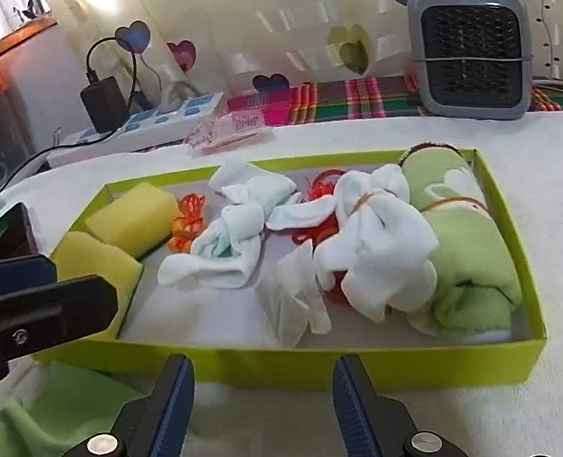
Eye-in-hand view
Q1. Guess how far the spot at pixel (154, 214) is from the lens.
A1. about 26.5 centimetres

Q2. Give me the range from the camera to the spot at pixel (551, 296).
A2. about 18.2 centimetres

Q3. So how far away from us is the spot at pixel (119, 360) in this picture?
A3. about 18.4 centimetres

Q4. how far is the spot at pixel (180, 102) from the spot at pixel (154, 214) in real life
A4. about 28.2 centimetres

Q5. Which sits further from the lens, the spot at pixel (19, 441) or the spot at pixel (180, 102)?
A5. the spot at pixel (180, 102)

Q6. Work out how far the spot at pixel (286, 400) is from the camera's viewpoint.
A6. about 17.2 centimetres

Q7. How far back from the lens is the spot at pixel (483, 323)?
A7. about 15.6 centimetres

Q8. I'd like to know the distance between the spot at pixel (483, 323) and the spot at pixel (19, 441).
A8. about 22.8 centimetres

